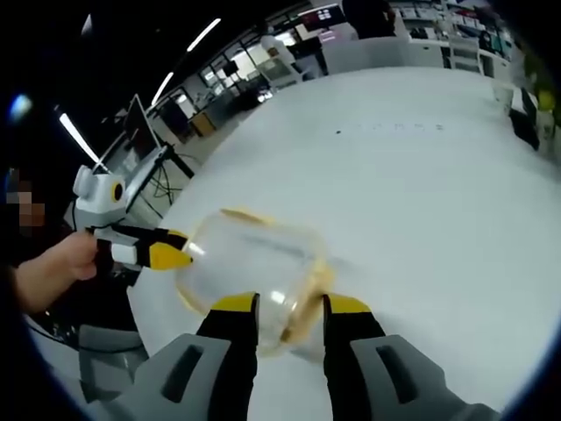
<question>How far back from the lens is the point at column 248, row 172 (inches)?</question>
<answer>Roughly 16.0 inches.</answer>
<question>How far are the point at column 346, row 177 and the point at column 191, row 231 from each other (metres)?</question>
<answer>About 0.337 metres.</answer>
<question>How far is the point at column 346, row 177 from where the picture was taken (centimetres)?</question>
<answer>About 26.2 centimetres.</answer>
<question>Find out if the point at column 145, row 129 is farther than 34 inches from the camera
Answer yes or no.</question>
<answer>no</answer>
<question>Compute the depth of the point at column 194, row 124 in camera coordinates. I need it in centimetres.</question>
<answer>423.7 centimetres, roughly.</answer>
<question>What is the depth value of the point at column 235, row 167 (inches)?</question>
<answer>I'd estimate 17.9 inches.</answer>
